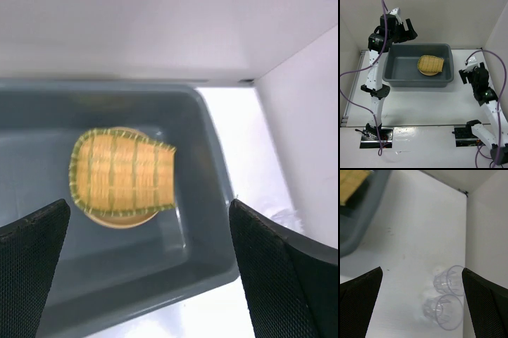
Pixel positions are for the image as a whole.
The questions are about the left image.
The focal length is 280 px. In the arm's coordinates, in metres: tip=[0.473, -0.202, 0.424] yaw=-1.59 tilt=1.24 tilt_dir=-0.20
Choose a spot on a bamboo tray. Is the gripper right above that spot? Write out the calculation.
Bamboo tray: pixel (122, 181)
Going straight down, the gripper lands at: (56, 242)
Error right in the picture ≈ 0.111 m
Error up in the picture ≈ 0.122 m
Picture right, in the arm's axes = (cos(yaw), sin(yaw)) = (cos(-1.59), sin(-1.59)) = (-0.019, -1.000)
Picture up, in the arm's axes = (-sin(yaw), cos(yaw)) = (1.000, -0.019)
Move = error right × picture right + error up × picture up = 0.111 × (-0.019, -1.000) + 0.122 × (1.000, -0.019) = (0.120, -0.113) m
New position = tip + move = (0.473, -0.202) + (0.120, -0.113) = (0.593, -0.315) m
Distance to move = √(0.120² + (-0.113)²) = 0.165 m
Lined up (within 0.02 m)? 0.165 ≥ 0.02, so no
